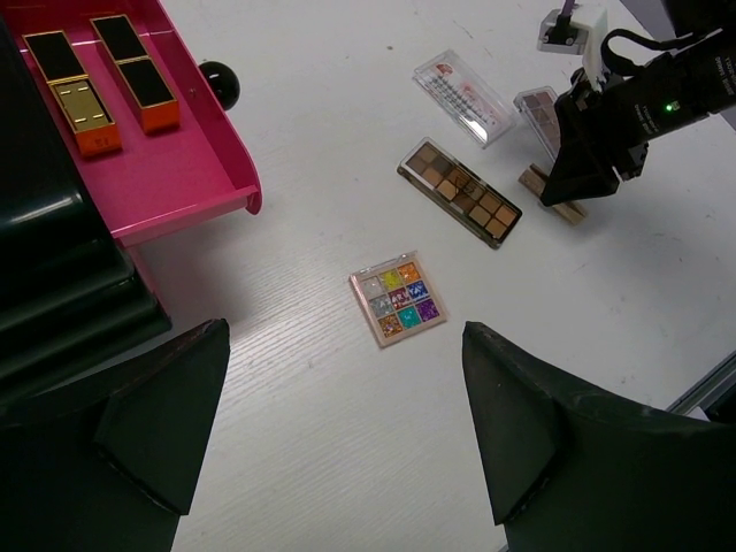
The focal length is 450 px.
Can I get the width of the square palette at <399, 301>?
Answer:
7.0 cm
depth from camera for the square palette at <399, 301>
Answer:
40.9 cm
